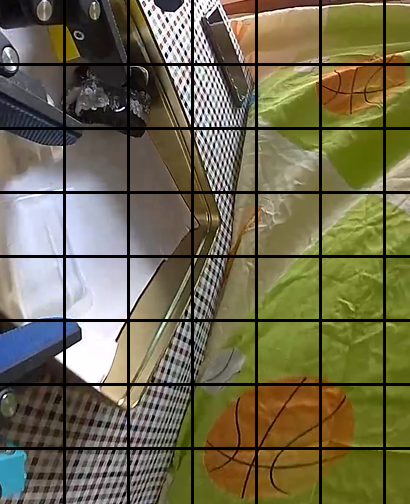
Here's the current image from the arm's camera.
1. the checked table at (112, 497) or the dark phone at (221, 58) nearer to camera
The checked table
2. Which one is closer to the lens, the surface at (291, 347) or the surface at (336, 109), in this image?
The surface at (291, 347)
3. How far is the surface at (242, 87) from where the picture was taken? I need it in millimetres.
505 millimetres
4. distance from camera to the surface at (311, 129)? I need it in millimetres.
465 millimetres
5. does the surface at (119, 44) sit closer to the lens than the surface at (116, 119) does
Yes
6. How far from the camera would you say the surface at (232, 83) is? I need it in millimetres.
462 millimetres
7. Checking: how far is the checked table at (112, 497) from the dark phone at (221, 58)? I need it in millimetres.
572 millimetres
